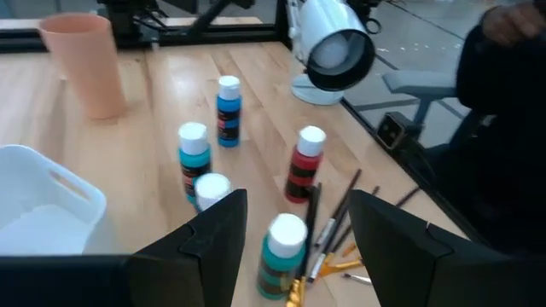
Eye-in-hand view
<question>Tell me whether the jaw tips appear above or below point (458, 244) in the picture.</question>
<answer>above</answer>
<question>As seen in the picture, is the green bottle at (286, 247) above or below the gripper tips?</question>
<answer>below</answer>
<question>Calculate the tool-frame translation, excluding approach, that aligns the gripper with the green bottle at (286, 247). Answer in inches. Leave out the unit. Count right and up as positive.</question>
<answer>[-0.1, -2.7]</answer>
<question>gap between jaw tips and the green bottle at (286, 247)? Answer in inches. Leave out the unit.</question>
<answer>3.6</answer>
